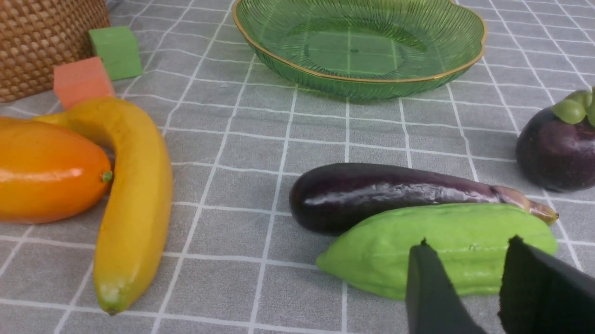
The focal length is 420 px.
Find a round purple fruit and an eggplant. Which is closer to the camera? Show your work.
Round purple fruit: at (555, 153), depth: about 28.3 cm
Eggplant: at (386, 192), depth: about 23.9 cm
Comparison: 23.9 < 28.3
Answer: eggplant
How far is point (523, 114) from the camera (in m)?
0.380
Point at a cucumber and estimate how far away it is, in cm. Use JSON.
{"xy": [386, 246], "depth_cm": 21.2}
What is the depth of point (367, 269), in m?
0.216
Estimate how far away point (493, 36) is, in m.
0.495
